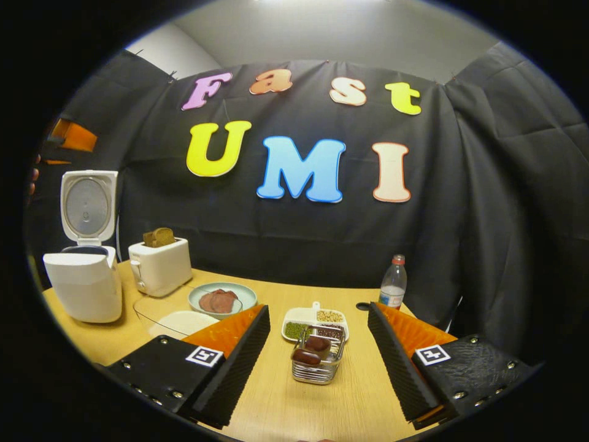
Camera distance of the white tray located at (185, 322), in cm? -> 36.5
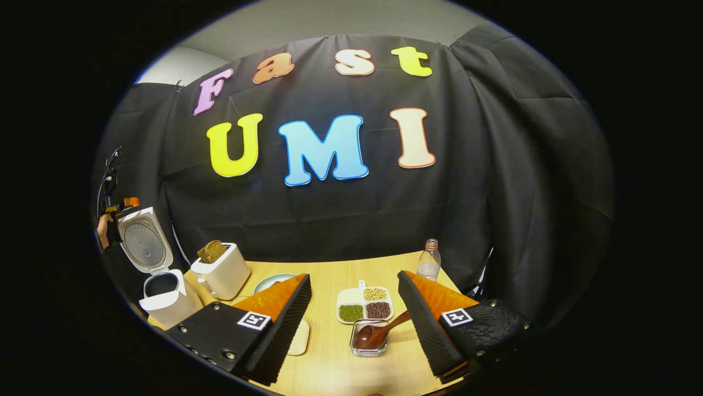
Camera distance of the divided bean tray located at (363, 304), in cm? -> 40.2
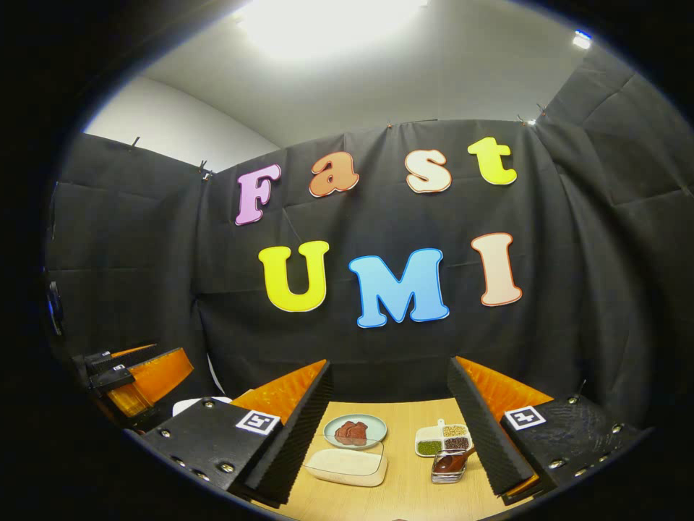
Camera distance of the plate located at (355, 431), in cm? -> 54.8
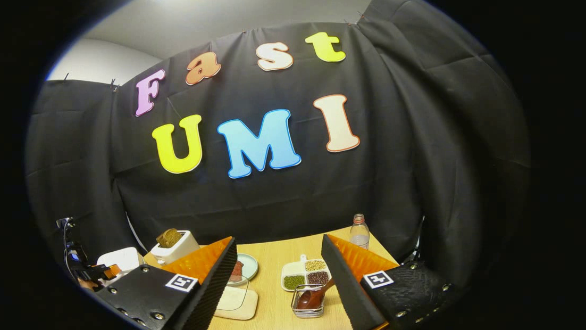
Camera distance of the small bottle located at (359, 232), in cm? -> 43.5
